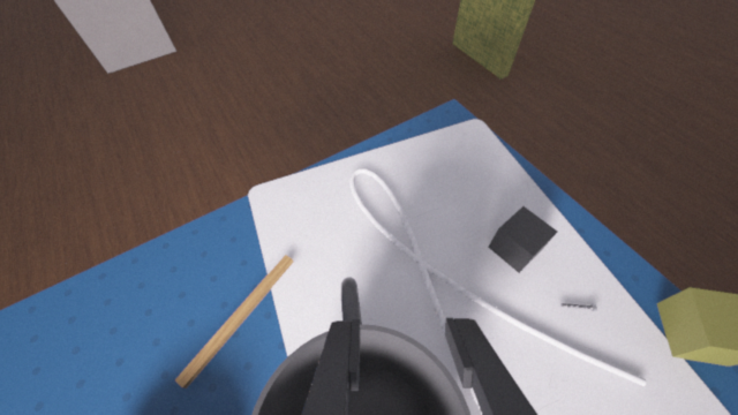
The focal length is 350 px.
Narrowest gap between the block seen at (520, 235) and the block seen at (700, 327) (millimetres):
93
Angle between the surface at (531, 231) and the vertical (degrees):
90
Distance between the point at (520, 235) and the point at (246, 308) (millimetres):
231
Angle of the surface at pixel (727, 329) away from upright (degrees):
90
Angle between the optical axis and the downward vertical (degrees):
34
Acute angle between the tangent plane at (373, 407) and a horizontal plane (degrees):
0
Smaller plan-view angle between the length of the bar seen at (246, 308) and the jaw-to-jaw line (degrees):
55
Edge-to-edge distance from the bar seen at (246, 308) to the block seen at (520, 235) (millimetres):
175
